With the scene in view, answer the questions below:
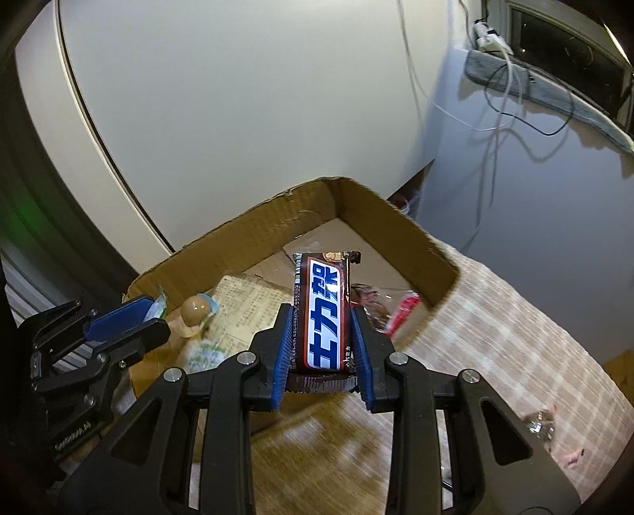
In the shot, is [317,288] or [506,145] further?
[506,145]

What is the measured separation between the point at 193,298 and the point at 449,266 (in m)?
0.205

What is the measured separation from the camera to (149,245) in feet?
0.602

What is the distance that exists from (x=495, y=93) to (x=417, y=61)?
20.9 cm

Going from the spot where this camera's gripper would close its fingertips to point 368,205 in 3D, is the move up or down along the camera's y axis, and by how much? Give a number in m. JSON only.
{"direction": "up", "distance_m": 0.080}

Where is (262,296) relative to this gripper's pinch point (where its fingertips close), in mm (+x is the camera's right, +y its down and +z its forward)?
(-47, 1, 61)

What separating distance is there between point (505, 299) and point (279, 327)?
0.767 ft

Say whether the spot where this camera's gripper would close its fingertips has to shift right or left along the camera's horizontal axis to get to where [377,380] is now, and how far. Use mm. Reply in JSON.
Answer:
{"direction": "right", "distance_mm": 18}

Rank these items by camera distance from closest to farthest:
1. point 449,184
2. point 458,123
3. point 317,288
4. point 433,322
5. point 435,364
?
point 317,288 → point 435,364 → point 433,322 → point 458,123 → point 449,184

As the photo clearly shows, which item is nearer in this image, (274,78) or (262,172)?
(274,78)

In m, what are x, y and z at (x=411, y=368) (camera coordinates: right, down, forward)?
(0.032, 0.041, 0.072)

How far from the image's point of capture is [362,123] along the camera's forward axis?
1.042ft

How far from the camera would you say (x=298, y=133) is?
254 mm

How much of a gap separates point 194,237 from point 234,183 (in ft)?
0.228

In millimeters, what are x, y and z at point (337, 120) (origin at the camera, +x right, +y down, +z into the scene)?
(23, -167, 283)

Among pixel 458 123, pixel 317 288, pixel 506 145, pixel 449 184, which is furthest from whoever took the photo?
pixel 449 184

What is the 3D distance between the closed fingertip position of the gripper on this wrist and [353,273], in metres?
0.114

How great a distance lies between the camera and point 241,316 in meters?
0.175

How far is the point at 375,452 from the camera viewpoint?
136 mm

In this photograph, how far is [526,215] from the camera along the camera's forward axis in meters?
0.446

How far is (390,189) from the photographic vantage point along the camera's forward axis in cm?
50.0

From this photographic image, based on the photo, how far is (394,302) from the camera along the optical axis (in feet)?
0.577

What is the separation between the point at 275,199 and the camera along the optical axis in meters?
0.234

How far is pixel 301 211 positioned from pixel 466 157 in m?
0.511

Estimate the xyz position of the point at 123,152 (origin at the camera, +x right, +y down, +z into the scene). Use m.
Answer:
(-0.152, -0.075, 0.131)

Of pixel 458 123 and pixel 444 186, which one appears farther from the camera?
pixel 444 186

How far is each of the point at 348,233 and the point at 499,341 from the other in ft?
0.654
